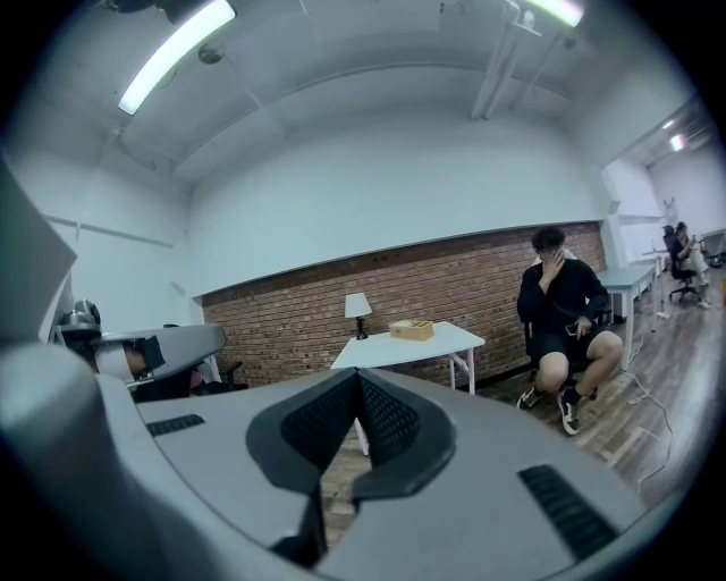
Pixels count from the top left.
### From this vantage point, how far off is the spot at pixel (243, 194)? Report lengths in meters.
1.594m

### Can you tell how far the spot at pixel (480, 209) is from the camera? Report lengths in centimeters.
125.4cm

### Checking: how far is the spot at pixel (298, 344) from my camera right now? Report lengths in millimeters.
1586mm

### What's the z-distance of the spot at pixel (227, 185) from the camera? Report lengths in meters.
1.644m

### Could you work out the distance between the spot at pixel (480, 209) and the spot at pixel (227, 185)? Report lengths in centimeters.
281.1cm

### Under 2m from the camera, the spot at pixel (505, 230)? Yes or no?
Yes

